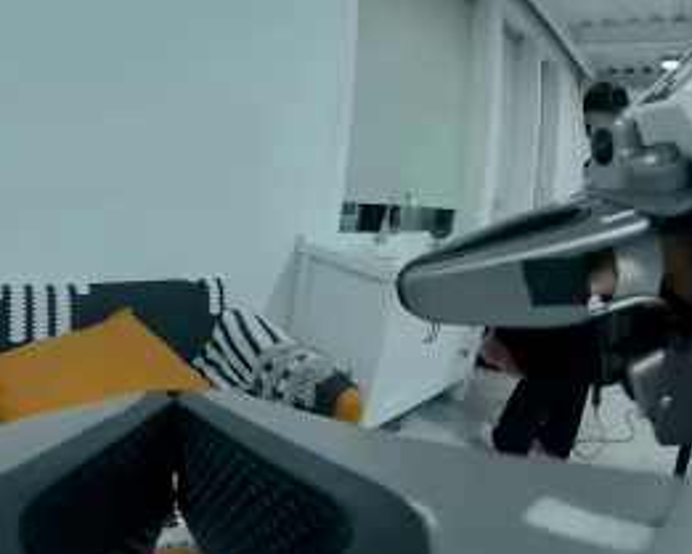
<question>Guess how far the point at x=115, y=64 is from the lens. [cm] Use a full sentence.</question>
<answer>The point at x=115, y=64 sits 95.6cm from the camera.</answer>
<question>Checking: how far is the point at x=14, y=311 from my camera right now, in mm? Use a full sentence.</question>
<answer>The camera sees the point at x=14, y=311 at a depth of 858mm.</answer>
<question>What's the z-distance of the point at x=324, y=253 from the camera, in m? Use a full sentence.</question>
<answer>The point at x=324, y=253 is at a depth of 1.675m.</answer>
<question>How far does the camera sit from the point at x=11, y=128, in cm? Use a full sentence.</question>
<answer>The distance between the lens and the point at x=11, y=128 is 77.6cm.</answer>
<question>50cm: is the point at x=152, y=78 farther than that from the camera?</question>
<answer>yes</answer>
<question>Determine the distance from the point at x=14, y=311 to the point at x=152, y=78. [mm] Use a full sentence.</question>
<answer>The point at x=152, y=78 lies at a distance from the point at x=14, y=311 of about 856mm.</answer>
